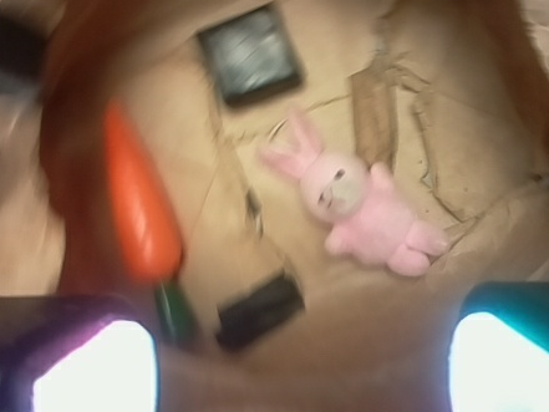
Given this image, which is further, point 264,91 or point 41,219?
point 264,91

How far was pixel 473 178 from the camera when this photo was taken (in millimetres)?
223

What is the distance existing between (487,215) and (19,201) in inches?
8.68

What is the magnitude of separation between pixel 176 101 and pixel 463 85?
162 millimetres

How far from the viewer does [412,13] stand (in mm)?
217

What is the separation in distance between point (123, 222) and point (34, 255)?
81 mm

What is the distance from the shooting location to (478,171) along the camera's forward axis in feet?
0.728

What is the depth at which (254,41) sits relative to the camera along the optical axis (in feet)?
0.683

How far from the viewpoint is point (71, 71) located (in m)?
0.224

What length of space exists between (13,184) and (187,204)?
10.0cm

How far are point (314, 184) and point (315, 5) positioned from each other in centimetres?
10.4

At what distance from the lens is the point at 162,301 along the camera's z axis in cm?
22.5

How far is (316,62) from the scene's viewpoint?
227 millimetres

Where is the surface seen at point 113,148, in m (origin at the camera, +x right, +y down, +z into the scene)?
(-0.088, -0.031, 0.223)

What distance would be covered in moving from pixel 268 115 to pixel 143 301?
0.123 metres

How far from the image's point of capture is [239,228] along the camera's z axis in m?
0.233

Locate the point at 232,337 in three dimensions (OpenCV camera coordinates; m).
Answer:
(-0.023, 0.073, 0.231)

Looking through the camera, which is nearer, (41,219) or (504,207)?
(41,219)

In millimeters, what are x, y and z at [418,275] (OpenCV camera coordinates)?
(73, 36, 208)

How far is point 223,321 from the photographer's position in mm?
232
